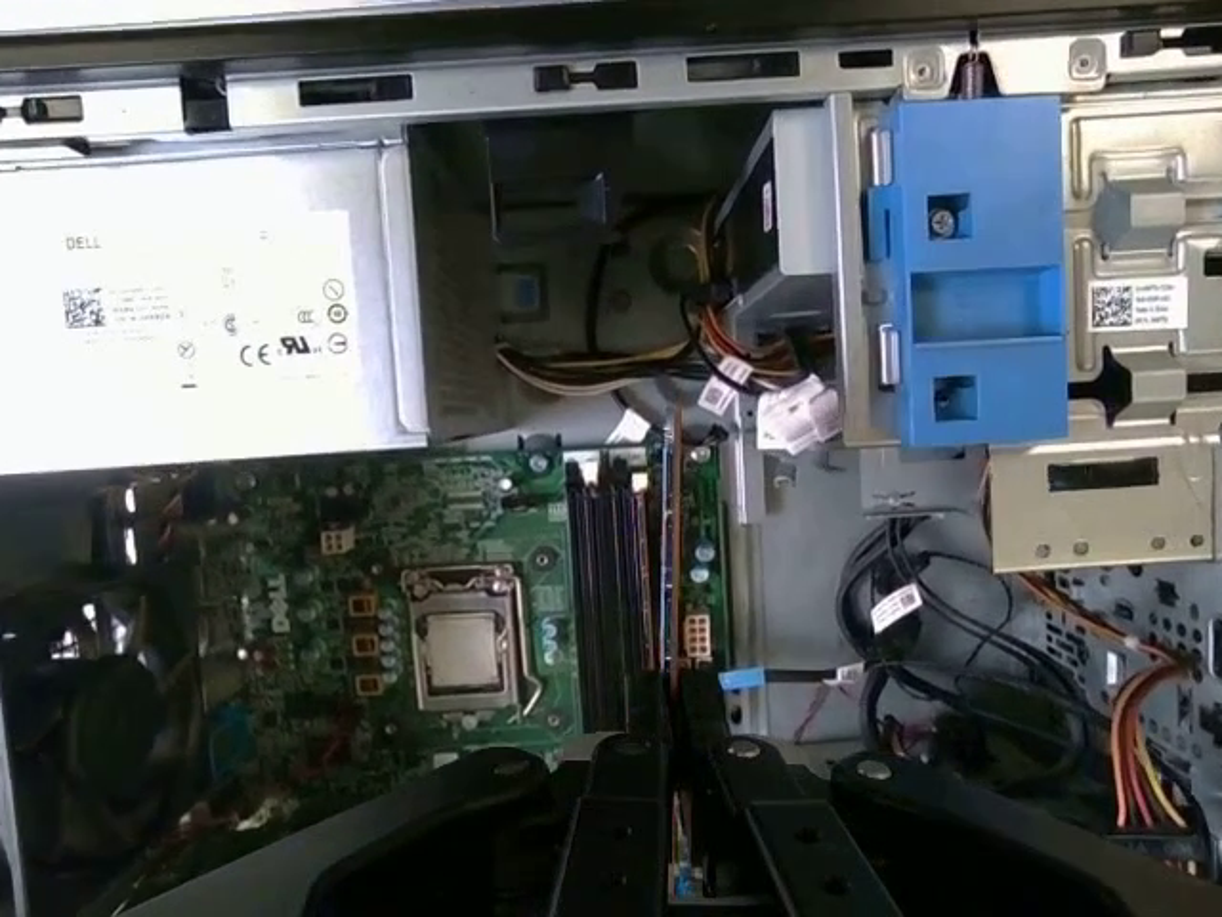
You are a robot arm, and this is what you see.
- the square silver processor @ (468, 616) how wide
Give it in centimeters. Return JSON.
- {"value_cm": 5.1}
